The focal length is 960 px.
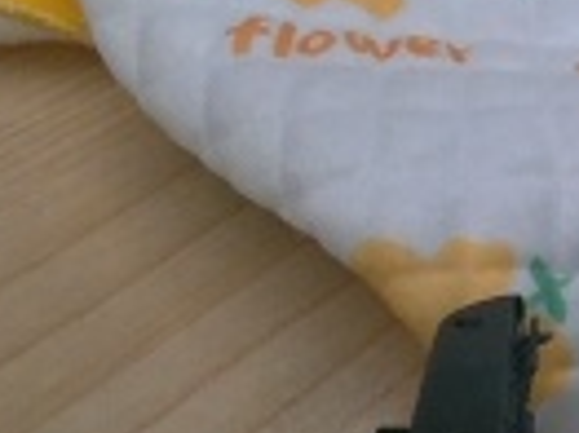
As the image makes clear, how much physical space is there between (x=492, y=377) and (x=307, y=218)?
0.047 meters

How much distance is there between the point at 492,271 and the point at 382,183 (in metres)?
0.017

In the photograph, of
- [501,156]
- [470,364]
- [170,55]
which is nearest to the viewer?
[470,364]

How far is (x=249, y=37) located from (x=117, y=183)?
32 mm

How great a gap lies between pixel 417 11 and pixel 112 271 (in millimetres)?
56

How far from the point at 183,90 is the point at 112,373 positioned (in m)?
0.038

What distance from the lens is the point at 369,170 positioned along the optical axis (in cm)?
11.7

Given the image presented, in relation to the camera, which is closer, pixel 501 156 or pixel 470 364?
pixel 470 364

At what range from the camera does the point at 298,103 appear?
12.4cm

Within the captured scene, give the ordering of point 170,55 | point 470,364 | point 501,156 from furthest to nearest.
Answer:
point 170,55 → point 501,156 → point 470,364

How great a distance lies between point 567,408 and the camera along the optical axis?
97mm

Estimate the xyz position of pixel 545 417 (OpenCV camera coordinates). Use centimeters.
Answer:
(2.8, 2.2, 10.0)

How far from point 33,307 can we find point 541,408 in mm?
73

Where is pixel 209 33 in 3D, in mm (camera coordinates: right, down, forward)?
(-9, -24, 135)

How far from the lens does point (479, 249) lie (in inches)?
4.33

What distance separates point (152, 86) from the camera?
13.5cm

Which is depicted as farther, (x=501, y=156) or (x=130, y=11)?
(x=130, y=11)

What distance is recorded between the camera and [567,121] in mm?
117

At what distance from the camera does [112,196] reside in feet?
0.489

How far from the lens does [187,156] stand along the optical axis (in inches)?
5.94

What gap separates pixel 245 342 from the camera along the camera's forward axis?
5.21 inches

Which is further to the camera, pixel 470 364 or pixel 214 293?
pixel 214 293

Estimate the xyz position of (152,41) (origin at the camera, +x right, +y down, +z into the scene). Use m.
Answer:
(-0.017, -0.022, 0.137)
